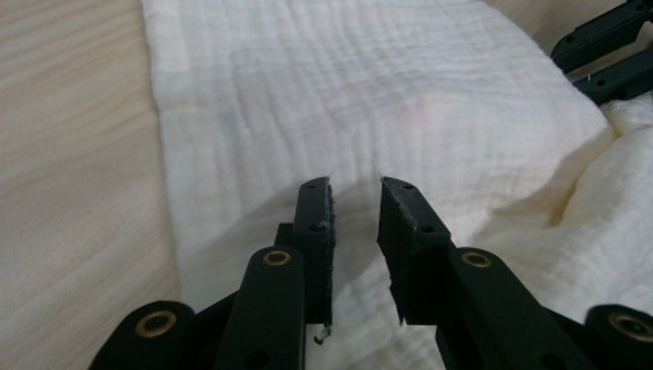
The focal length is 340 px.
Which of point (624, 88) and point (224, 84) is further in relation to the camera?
point (624, 88)

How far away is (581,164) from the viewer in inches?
4.82

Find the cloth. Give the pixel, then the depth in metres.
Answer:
(370, 99), 0.134 metres

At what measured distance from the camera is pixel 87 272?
0.311 ft

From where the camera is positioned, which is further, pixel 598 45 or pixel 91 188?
pixel 598 45

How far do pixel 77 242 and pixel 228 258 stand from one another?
0.043 meters

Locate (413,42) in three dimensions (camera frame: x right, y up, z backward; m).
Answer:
(0.039, 0.065, -0.151)

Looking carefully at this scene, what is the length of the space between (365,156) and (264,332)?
3.32 inches

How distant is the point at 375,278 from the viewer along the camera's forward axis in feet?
0.317

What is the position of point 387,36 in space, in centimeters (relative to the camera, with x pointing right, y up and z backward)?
(2.8, 6.8, -15.2)

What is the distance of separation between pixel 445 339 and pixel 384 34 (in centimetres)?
13.1

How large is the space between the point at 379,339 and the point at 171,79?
0.377 ft

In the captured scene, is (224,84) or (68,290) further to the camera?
(224,84)

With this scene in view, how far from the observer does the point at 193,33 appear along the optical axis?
132mm

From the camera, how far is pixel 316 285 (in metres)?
0.076

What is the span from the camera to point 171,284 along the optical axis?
0.100m

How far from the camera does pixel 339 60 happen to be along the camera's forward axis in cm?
14.5

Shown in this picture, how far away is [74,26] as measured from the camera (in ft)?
0.393
